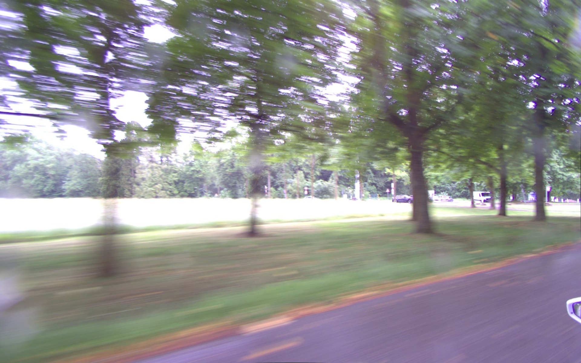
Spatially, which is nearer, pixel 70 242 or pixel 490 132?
pixel 70 242

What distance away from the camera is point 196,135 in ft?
49.0

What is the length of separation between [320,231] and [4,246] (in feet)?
34.1

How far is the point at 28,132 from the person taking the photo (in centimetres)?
1144

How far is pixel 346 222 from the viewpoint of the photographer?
53.3 feet

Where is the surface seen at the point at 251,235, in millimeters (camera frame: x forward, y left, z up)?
(10746, 1484, -1798)

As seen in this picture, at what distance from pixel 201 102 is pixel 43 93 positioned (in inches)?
329

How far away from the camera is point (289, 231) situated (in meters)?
11.7

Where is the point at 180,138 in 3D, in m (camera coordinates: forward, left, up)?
(13.95, 5.24, 2.02)

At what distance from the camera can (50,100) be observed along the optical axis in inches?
423

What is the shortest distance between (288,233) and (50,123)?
32.4 ft

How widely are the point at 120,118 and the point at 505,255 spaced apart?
890cm

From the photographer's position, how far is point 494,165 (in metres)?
22.3

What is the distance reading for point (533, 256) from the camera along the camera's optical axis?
6.78 metres

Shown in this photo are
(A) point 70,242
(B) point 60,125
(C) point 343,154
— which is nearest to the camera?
(A) point 70,242

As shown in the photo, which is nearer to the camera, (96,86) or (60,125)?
(96,86)

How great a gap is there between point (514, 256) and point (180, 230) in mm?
11315

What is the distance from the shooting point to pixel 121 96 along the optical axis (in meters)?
5.71

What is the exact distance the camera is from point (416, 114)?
10.7 metres

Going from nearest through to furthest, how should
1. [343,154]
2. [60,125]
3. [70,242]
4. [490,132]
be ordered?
1. [70,242]
2. [60,125]
3. [490,132]
4. [343,154]

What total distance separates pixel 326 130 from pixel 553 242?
31.8 feet

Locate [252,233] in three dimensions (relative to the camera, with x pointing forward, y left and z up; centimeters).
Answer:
(1141, 155, -185)
